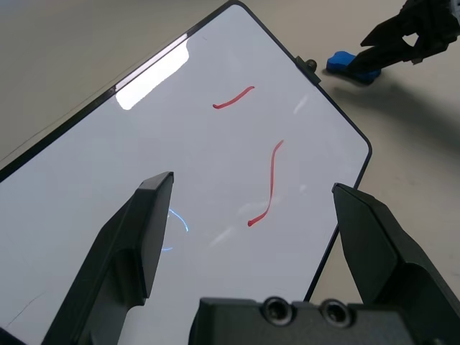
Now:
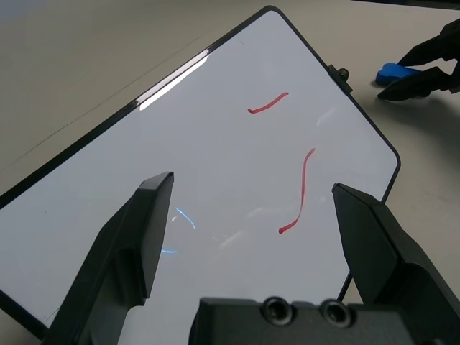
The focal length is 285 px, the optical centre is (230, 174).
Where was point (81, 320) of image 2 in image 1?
on the gripper
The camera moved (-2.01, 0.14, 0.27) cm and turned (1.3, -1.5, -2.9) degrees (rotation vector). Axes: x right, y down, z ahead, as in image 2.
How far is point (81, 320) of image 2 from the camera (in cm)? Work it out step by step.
Same point in image 1: it moves with the camera, so can't triangulate
Estimated depth: about 5.9 cm
